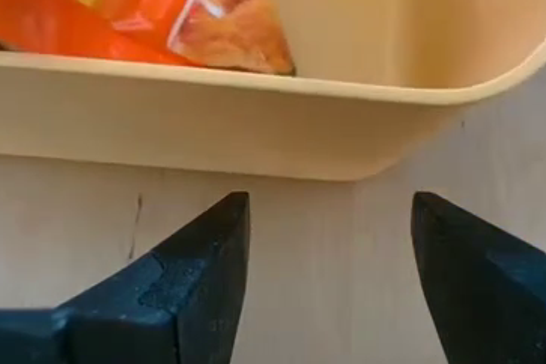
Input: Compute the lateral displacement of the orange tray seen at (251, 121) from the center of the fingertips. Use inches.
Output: Left by 0.6 inches
